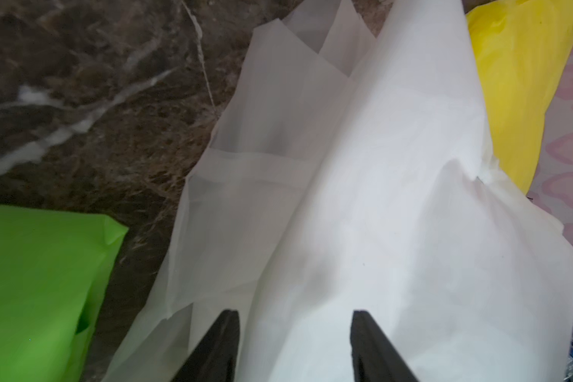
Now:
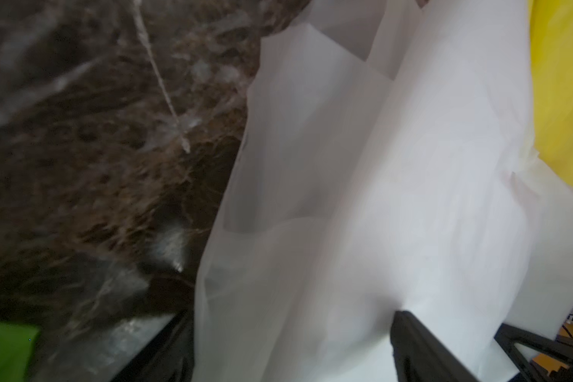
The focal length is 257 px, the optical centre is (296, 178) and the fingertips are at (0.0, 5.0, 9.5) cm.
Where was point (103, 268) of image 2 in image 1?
[160, 202]
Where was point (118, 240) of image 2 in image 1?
[171, 184]
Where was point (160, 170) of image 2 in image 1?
[201, 140]
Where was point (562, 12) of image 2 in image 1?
[486, 52]
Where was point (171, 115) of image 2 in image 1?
[211, 105]
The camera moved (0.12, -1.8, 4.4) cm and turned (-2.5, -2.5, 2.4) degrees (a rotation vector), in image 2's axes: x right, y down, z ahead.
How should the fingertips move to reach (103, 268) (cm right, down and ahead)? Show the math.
Match in image 1: (160, 202)
Lens distortion: small
Corrected for the turn = (160, 202) rotated by (2.5, 2.5, -2.4) degrees = (175, 196)
Shift in x = 175 - 103 = 72 px
Pixels from centre = 175 - 296 = -121 px
Depth = (focal length * move right - pixels from centre * move ahead) / shift = (257 * 0.12 - (-121) * 4.4) / 72 = (30.84 - (-532.4)) / 72 = 563.24 / 72 = 7.8 cm
Right of the camera = (x - centre x) * depth / focal length = (103 - 296) * 7.8 / 257 = -5.9 cm
Down from the camera = (y - centre y) * depth / focal length = (268 - 178) * 7.8 / 257 = 2.7 cm
From the fingertips = (right, down, depth) - fingertips = (-5.9, 2.7, 7.8) - (0.0, 5.0, 9.5) = (-5.9, -2.3, -1.7) cm
Is that point where the fingertips would close? no
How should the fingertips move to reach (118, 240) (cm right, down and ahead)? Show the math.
Match in image 1: (171, 184)
Lens distortion: small
Corrected for the turn = (171, 184) rotated by (2.5, 2.5, -2.4) degrees = (185, 178)
Shift in x = 185 - 118 = 67 px
Pixels from centre = 185 - 296 = -111 px
Depth = (focal length * move right - pixels from centre * move ahead) / shift = (257 * 0.12 - (-111) * 4.4) / 67 = (30.84 - (-488.4)) / 67 = 519.24 / 67 = 7.7 cm
Right of the camera = (x - centre x) * depth / focal length = (118 - 296) * 7.7 / 257 = -5.3 cm
Down from the camera = (y - centre y) * depth / focal length = (240 - 178) * 7.7 / 257 = 1.9 cm
From the fingertips = (right, down, depth) - fingertips = (-5.3, 1.9, 7.7) - (0.0, 5.0, 9.5) = (-5.3, -3.1, -1.8) cm
Is that point where the fingertips would close? no
